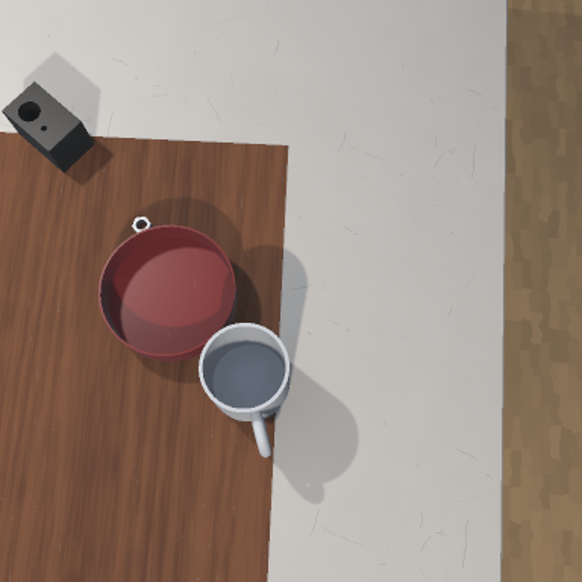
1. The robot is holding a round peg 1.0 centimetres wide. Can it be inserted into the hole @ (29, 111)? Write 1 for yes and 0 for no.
1
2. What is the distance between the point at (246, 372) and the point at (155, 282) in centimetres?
12.4
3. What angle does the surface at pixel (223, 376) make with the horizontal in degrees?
1
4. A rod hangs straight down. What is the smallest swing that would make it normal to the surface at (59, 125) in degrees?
0
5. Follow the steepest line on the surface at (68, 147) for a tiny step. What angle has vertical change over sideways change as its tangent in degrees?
90
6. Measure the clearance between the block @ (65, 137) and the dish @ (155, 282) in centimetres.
11.1
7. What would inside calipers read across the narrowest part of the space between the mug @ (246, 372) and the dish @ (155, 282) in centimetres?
1.0
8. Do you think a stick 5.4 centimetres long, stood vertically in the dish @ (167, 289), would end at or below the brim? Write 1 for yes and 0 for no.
0
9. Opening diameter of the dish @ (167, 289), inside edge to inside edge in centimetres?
12.2
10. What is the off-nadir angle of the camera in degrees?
15
